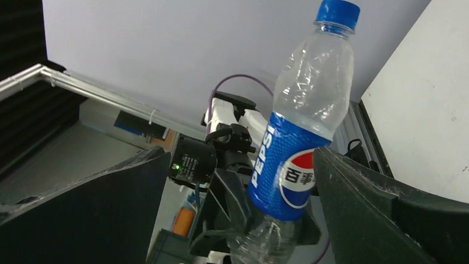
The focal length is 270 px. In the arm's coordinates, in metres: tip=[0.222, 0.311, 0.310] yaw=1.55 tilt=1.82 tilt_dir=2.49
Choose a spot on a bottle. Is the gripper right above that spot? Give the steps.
Bottle: at (312, 87)
Spot straight below the gripper: right of the picture
Error right in the picture ≈ 0.048 m, ignoring height (the point only appears left of the landing spot because of the viewpoint)
Error up in the picture ≈ 0.045 m
Picture right, in the arm's axes = (cos(yaw), sin(yaw)) = (cos(1.55), sin(1.55)) = (0.021, 1.000)
Picture up, in the arm's axes = (-sin(yaw), cos(yaw)) = (-1.000, 0.021)
Move = error right × picture right + error up × picture up = 0.048 × (0.021, 1.000) + 0.045 × (-1.000, 0.021) = (-0.044, 0.049) m
Goal = tip + move = (0.222, 0.311) + (-0.044, 0.049) = (0.178, 0.360) m
Length of the move = √((-0.044)² + 0.049²) = 0.066 m
Lined up (within 0.02 m)? 0.066 ≥ 0.02, so no
